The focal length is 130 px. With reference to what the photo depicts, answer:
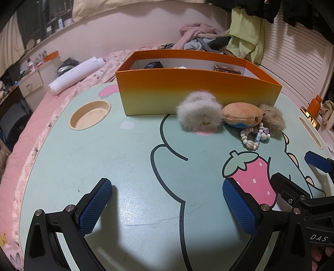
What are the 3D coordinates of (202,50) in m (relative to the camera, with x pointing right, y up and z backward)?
(0.255, 0.605, -0.778)

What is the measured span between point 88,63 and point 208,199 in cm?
121.8

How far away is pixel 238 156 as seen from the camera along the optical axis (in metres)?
0.132

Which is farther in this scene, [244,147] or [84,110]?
[84,110]

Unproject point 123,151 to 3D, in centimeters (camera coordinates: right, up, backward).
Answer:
(-4.9, -1.8, -14.4)

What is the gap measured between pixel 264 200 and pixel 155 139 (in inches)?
5.46

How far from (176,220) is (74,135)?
0.590 feet

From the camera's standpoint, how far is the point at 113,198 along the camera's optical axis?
106 mm

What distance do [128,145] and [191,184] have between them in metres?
0.083

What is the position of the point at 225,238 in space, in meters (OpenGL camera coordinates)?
(0.049, -0.084, -0.077)

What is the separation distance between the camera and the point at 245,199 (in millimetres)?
69

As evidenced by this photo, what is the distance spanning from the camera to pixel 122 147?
147 mm

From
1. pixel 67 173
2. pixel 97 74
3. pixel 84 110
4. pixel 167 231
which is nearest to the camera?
pixel 167 231

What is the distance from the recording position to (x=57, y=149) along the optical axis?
5.86 inches

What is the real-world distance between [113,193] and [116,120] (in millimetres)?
108

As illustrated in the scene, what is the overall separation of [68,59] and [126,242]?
5.088 feet

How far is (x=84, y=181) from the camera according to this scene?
11.7cm

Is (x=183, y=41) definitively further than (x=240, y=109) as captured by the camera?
Yes

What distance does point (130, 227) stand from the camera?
8.8 centimetres

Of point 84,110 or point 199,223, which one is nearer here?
point 199,223

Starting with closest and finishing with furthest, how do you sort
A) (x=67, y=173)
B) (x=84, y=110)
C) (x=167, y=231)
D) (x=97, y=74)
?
(x=167, y=231)
(x=67, y=173)
(x=84, y=110)
(x=97, y=74)

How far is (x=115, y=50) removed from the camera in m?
1.014

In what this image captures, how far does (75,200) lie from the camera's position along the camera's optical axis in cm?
10.0
